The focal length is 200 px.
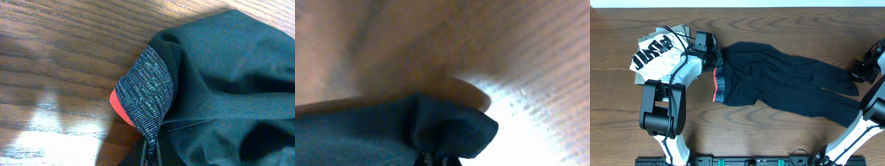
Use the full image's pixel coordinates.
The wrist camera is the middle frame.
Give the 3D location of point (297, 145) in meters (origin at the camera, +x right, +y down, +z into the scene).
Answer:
(-0.072, 0.030, 0.095)

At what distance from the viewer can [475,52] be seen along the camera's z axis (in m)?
0.076

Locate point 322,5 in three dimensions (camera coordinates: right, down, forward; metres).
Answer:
(-0.044, -0.028, 0.072)

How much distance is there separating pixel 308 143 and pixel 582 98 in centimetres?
12.6

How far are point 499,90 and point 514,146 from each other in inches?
1.19

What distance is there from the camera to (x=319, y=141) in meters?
0.093

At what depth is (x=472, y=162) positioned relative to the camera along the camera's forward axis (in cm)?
9.7

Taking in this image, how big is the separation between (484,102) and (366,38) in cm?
5.4

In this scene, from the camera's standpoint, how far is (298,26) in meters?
0.075

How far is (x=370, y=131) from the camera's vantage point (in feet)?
0.296

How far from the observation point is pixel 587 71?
0.253 ft

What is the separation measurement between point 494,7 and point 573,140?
69 millimetres

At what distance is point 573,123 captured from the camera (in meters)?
0.086

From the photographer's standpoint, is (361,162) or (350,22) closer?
(350,22)

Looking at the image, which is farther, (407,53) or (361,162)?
(361,162)

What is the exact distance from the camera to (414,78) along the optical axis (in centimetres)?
8.1

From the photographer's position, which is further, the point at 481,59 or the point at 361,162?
the point at 361,162
